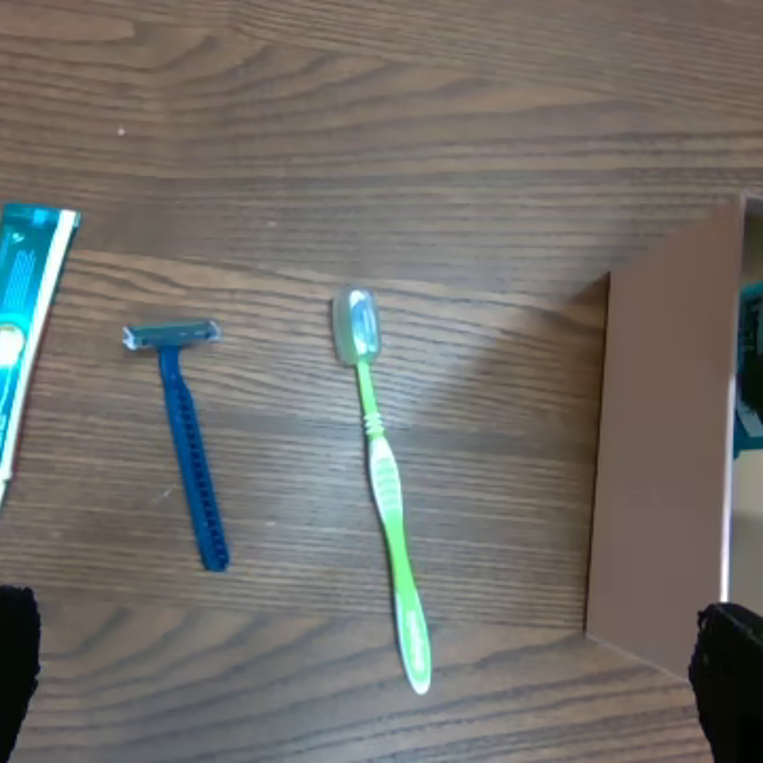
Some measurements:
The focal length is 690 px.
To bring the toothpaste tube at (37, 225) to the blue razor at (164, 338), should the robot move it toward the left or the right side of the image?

Right.

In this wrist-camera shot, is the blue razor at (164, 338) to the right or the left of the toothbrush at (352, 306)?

Left.

